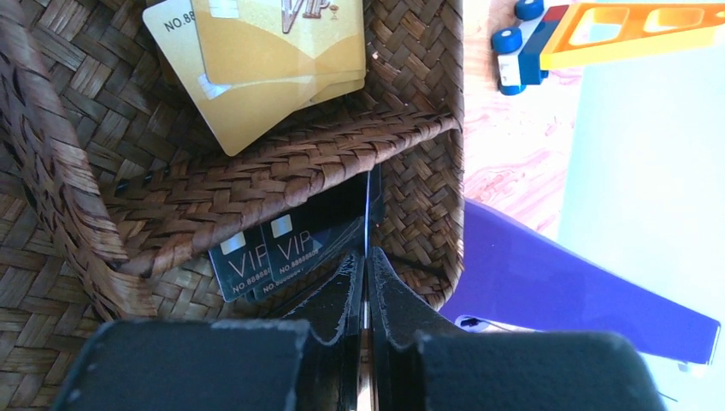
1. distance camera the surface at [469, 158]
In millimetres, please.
373 millimetres
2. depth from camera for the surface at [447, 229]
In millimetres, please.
205 millimetres
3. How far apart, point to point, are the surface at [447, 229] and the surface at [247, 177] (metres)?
0.118 metres
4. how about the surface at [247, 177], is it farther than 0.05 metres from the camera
Yes
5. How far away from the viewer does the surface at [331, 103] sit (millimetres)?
209 millimetres
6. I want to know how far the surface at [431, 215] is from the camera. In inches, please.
8.2 inches
